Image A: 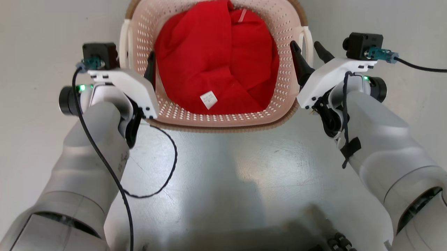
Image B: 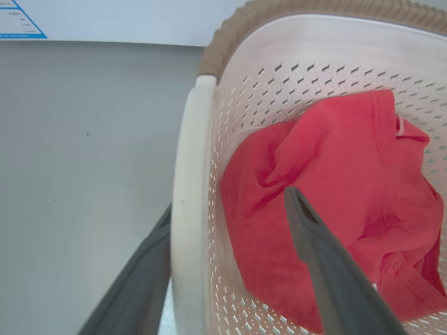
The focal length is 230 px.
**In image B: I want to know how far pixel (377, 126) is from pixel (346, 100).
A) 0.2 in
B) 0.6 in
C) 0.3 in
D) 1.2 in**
D

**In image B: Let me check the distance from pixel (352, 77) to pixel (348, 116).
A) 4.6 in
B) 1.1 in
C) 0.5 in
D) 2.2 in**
B

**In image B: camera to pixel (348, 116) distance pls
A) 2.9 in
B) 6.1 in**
B

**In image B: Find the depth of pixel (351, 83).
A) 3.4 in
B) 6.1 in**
B

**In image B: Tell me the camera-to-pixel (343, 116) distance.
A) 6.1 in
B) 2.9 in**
A

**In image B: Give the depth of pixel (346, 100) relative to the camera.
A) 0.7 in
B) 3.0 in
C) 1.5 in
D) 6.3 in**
D

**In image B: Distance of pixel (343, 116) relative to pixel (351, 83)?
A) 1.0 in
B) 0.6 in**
A

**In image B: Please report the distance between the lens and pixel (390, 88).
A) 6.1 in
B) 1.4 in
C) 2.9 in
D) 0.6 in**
A

